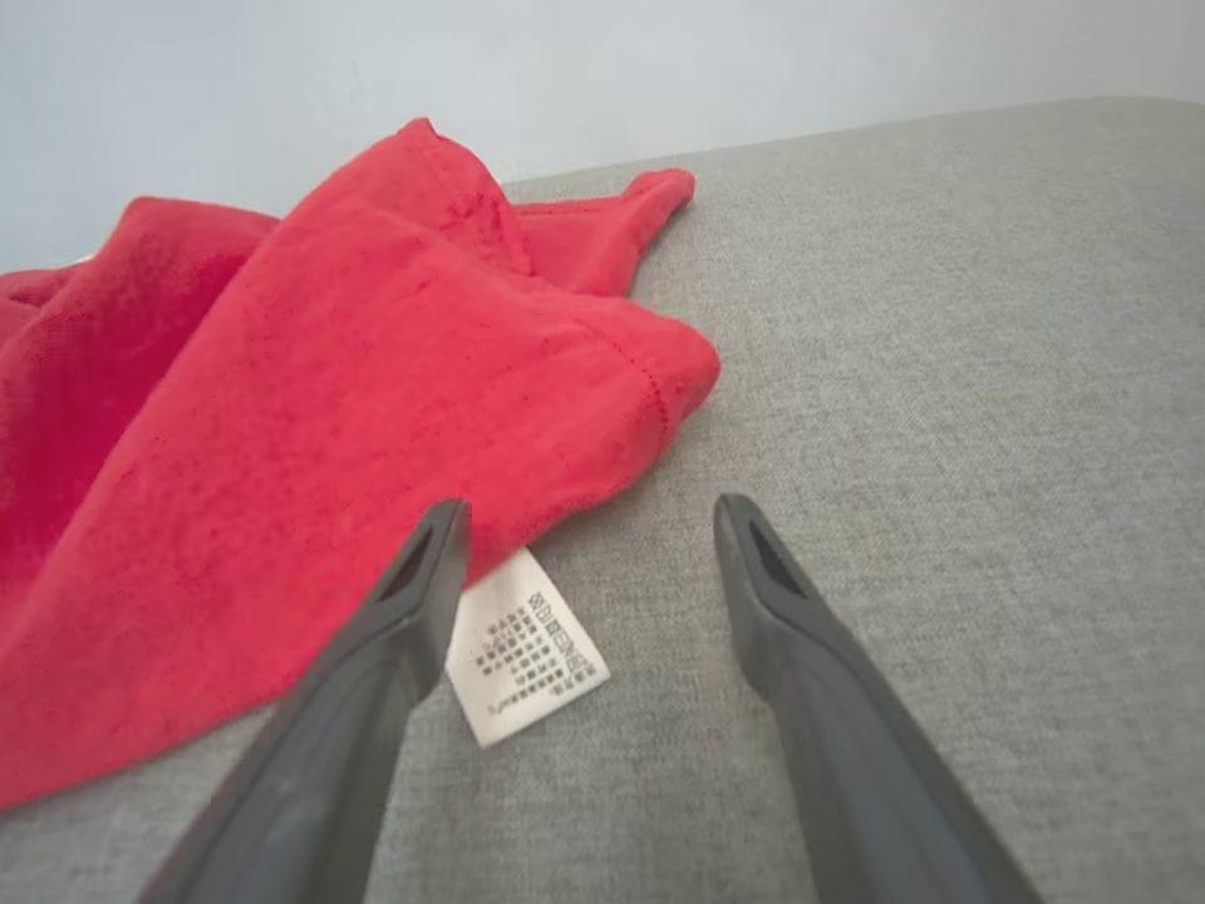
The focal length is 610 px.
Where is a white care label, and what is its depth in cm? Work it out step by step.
Position in the image: (525, 647)
Edge pixels: (451, 682), (571, 610)
Span in the image = √((571 - 451)² + (682 - 610)²) = 140 px
Actual span ≈ 2.6 cm
Depth = focal length × actual span / span in the image = 610 × 2.6 / 140 = 11.3 cm
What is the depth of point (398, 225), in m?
0.162
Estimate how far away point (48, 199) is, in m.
0.472
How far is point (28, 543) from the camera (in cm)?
14.3
